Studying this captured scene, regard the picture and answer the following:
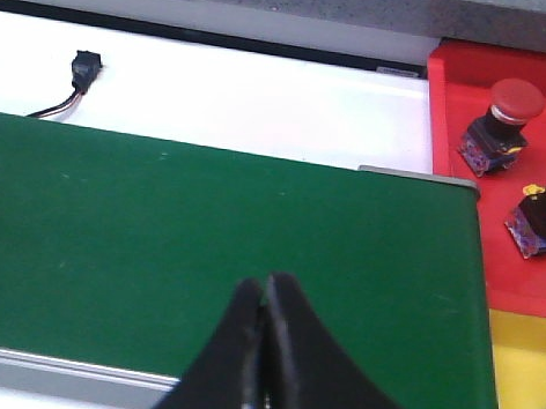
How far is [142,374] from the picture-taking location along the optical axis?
0.948ft

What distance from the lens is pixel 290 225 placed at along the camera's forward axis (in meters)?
0.341

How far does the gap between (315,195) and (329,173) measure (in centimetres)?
2.0

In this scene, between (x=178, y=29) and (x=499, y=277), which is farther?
(x=178, y=29)

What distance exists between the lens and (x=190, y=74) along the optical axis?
502mm

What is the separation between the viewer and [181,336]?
29.9cm

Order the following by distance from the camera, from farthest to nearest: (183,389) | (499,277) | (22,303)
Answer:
(499,277)
(22,303)
(183,389)

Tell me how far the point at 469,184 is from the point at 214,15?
0.275 metres

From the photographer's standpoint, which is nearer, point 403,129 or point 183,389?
point 183,389

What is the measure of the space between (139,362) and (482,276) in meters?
0.197

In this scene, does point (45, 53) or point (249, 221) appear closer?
point (249, 221)

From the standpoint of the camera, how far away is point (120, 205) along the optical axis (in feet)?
1.112

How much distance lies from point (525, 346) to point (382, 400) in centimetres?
35.0

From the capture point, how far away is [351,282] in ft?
1.066

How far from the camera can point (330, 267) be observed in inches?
12.94

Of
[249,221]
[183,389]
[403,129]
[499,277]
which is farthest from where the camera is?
[403,129]

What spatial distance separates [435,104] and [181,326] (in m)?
0.281

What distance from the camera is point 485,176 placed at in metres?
0.465

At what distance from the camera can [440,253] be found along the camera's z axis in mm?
340

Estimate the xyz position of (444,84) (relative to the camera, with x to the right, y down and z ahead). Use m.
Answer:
(0.156, -0.109, 0.517)

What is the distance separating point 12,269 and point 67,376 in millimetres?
65

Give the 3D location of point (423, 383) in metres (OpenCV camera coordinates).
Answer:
(0.076, 0.090, 0.298)

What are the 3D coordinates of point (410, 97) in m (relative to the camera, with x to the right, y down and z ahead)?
(0.123, -0.096, 0.508)
